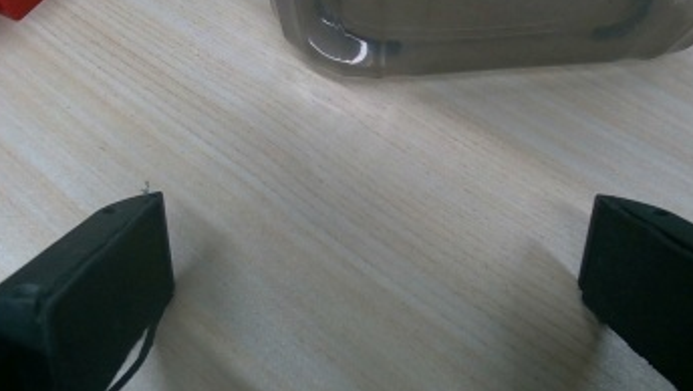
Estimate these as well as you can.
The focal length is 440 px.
Q: At what distance from the camera does the surface at (43, 129) appear, in millimeters? A rough figure will do. Say it as you would aloud.
A: one hundred thirteen millimetres
Q: How far is the surface at (111, 63) from me, looking through this camera, in millimeters? A rough figure will do. Say it as you would aloud.
A: one hundred twenty-three millimetres
Q: Straight-line distance, the surface at (111, 63) to the surface at (274, 254), in millimeters? A rough figure will do. Say it as you would aloud.
A: seventy-seven millimetres
Q: The surface at (581, 37) is it farther from camera than the surface at (168, 315)? Answer yes or no.
A: yes
Q: Looking at this photo, would you say the surface at (274, 254) is nearer to the camera than the surface at (162, 83)? Answer yes or no.
A: yes
Q: Estimate, in the real 3D scene, the distance from the surface at (422, 309) to the surface at (581, 37). In millimeters, please. A rough figure will do. Say it as you would aloud.
A: ninety-five millimetres
Q: Roughly how far is the surface at (43, 129) from the surface at (168, 315) in the actual scene, in millimeters? A rough figure will do. Say it as you would aloud.
A: sixty-three millimetres
Q: How far does the surface at (422, 309) lie from the point of view of this shot, in millimeters? A rough figure will do. Say it as you would aloud.
A: ninety-six millimetres
